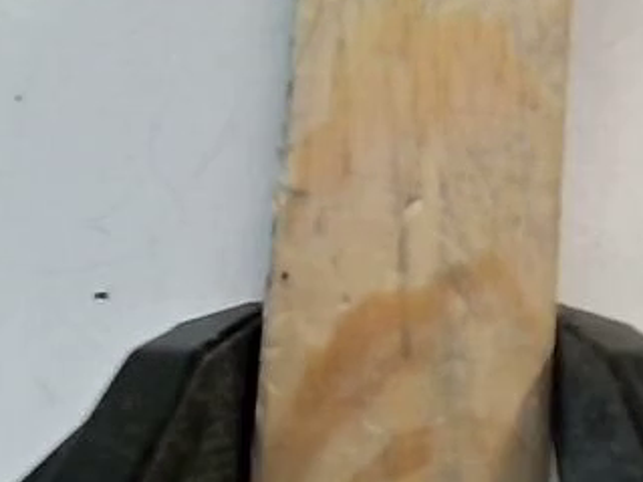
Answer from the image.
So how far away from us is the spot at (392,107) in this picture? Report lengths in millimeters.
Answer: I'd estimate 82mm.
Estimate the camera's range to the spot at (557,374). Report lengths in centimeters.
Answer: It's roughly 7.9cm from the lens.
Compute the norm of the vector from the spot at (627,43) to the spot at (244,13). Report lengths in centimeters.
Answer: About 6.5cm apart.
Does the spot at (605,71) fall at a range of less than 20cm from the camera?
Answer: Yes.
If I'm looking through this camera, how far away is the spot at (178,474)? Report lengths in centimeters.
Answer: 6.5cm.
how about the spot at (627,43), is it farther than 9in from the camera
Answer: No.
